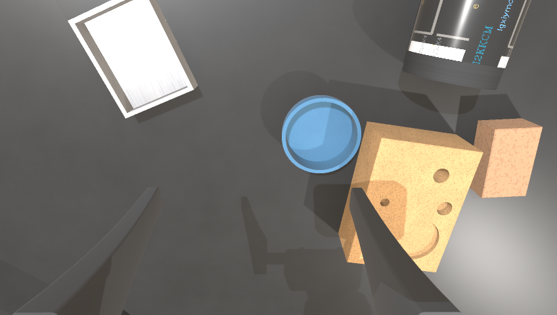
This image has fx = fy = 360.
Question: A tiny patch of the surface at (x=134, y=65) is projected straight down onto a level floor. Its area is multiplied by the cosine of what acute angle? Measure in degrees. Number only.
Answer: 0

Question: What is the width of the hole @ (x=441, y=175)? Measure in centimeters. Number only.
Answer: 1.3

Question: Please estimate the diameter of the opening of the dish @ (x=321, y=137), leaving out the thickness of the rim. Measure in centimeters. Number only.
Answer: 6.0

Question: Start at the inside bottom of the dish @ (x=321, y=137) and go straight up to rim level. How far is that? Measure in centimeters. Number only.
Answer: 1.6

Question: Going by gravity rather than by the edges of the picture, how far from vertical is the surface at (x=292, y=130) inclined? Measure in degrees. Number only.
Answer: 90

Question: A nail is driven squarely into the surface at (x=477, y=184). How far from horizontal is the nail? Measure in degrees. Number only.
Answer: 0

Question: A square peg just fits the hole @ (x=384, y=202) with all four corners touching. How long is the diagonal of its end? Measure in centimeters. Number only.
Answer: 0.8

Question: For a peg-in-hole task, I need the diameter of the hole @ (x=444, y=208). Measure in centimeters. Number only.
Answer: 1.3

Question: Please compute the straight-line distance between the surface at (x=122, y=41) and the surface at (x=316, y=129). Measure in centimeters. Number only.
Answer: 17.2

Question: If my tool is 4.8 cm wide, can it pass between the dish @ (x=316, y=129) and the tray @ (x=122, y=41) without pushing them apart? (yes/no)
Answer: Yes.

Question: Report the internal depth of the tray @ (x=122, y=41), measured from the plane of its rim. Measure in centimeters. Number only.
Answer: 1.5

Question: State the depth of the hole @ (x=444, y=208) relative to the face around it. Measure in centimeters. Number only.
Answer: 0.9

